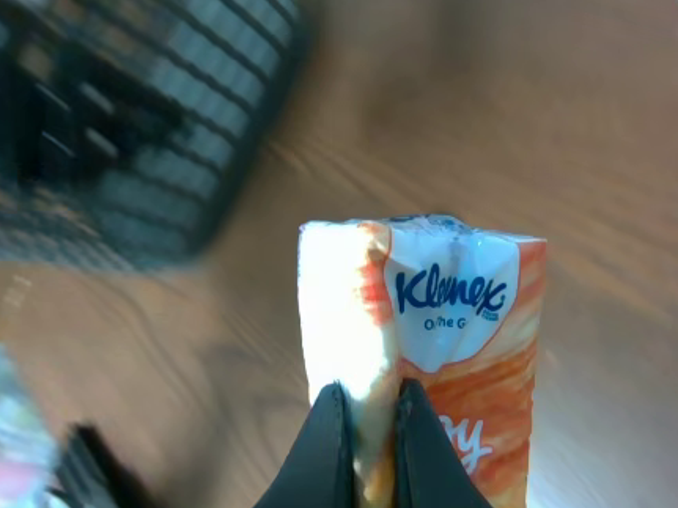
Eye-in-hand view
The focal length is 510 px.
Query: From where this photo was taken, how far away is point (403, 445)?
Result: ~70 mm
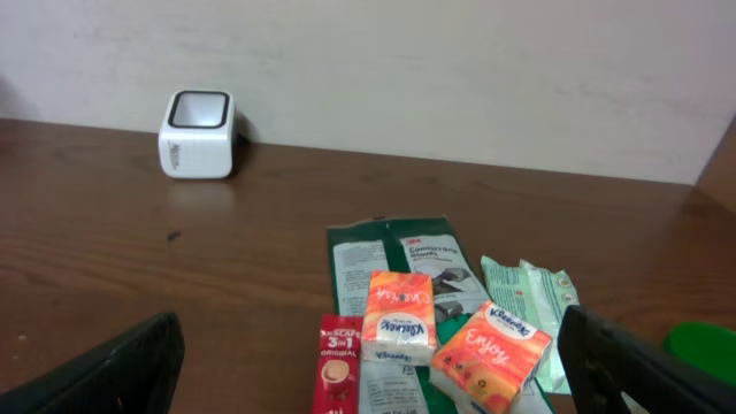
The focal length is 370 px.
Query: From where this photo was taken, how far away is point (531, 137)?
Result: ~596 mm
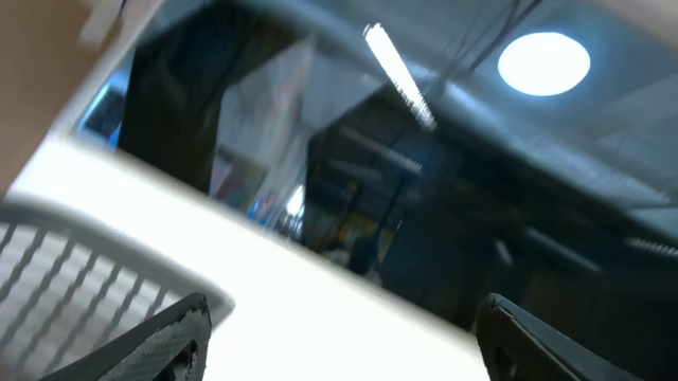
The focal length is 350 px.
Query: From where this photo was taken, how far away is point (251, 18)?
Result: ~2899 mm
